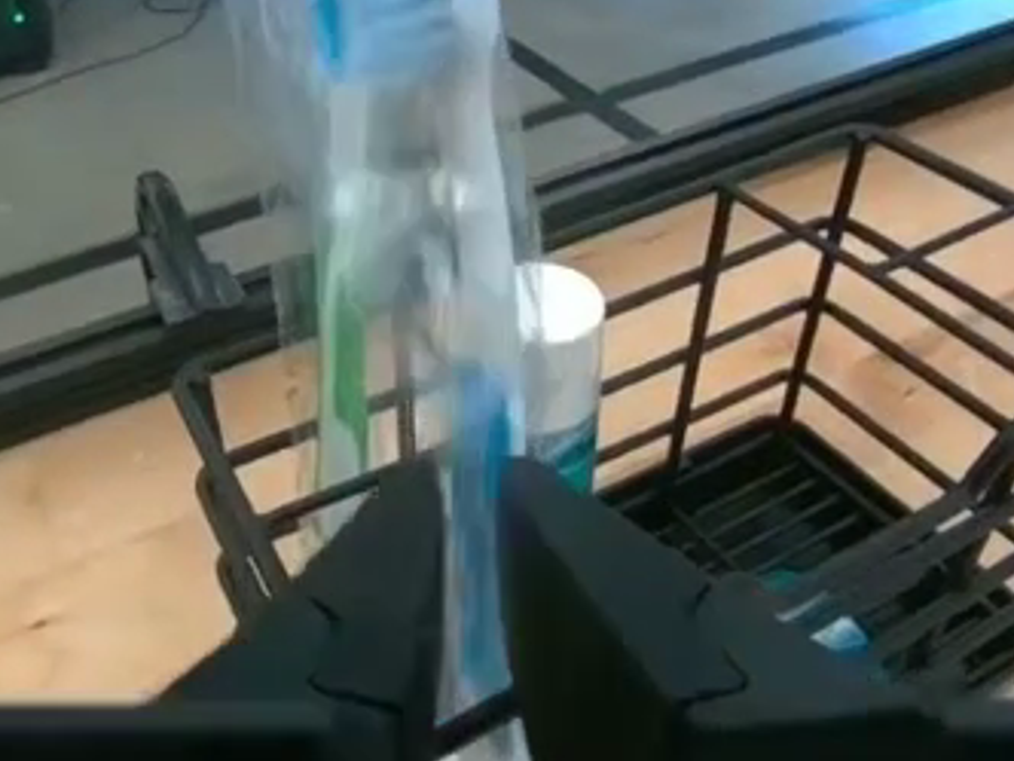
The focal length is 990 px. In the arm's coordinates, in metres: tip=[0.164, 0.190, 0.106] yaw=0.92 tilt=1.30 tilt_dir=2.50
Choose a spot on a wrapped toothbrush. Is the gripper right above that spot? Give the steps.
Wrapped toothbrush: at (374, 44)
Going straight down, the gripper lands at: (476, 496)
Offset right in the image ~ -0.010 m
Offset up in the image ~ 0.018 m
Image right, in the arm's axes = (cos(yaw), sin(yaw)) = (cos(0.92), sin(0.92)) = (0.606, 0.796)
Image up, in the arm's axes = (-sin(yaw), cos(yaw)) = (-0.796, 0.606)
Move = offset right * image right + offset up * image up = -0.010 * (0.606, 0.796) + 0.018 * (-0.796, 0.606) = (-0.020, 0.003) m
Target = tip + move = (0.164, 0.190) + (-0.020, 0.003) = (0.144, 0.193) m
Distance to move = sqrt((-0.020)**2 + 0.003**2) = 0.02022 m
Lined up (within 0.02 m)? 0.02022 >= 0.02, so no
